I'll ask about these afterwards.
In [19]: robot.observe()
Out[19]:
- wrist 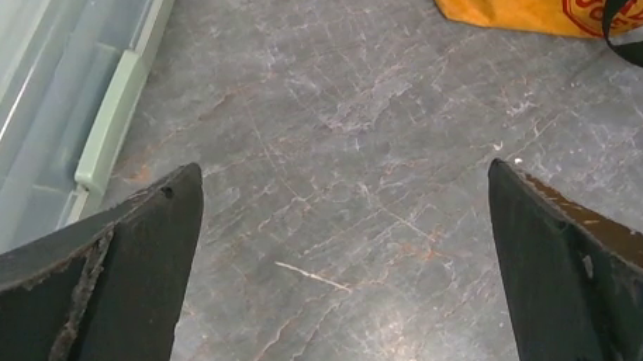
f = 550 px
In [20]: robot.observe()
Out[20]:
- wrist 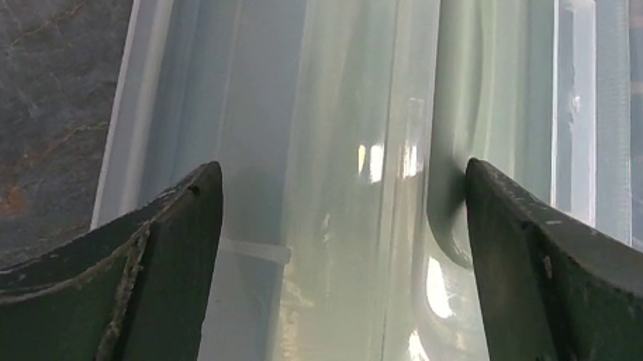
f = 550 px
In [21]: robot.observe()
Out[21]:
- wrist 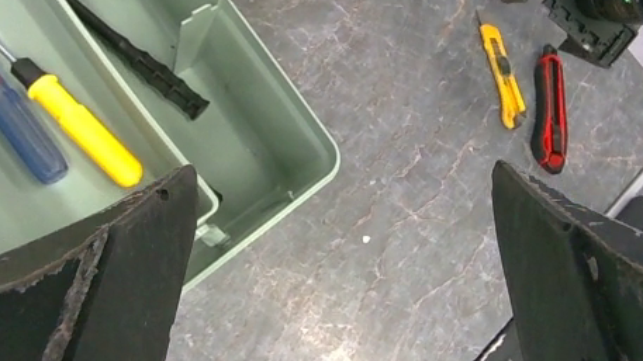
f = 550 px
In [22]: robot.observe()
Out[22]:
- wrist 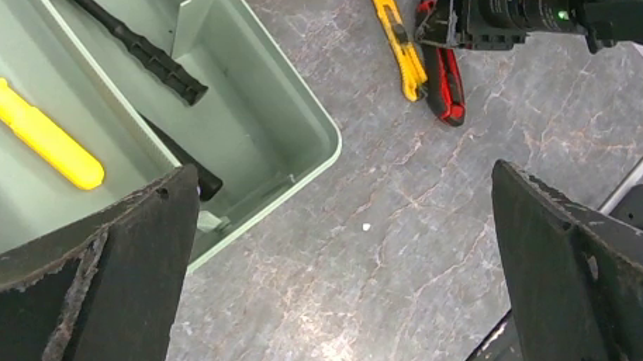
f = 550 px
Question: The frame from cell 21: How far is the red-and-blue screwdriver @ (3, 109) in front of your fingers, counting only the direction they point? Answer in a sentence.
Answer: The forward distance from the fingertips along the tool axis to the red-and-blue screwdriver @ (3, 109) is 0.119 m.

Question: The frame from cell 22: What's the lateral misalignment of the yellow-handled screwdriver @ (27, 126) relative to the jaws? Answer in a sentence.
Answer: The horizontal offset in the image from the tool tip to the yellow-handled screwdriver @ (27, 126) is 0.177 m to the left.

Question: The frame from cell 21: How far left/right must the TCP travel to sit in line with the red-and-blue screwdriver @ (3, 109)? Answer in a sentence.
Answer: The side-to-side move that centers the gripper on the red-and-blue screwdriver @ (3, 109) is 0.196 m to the left.

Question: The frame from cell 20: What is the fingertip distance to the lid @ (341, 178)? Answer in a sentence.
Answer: Measured from the fingertips, the lid @ (341, 178) is 0.018 m away.

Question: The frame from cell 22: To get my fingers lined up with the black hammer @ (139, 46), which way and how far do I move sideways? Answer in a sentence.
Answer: The lateral offset of the black hammer @ (139, 46) from the gripper fingertips is 0.181 m to the left.

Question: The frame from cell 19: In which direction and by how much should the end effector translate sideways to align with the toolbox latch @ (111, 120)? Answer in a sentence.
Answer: To be in line with the toolbox latch @ (111, 120), the fingertips should slide 0.144 m to the left.

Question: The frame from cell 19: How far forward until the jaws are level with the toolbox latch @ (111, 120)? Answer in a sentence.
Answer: The axial distance from the jaws to the toolbox latch @ (111, 120) is 0.130 m.

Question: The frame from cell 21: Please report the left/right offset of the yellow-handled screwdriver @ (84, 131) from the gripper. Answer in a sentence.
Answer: Compared with the fingertips, the yellow-handled screwdriver @ (84, 131) sits off to the side by 0.153 m to the left.

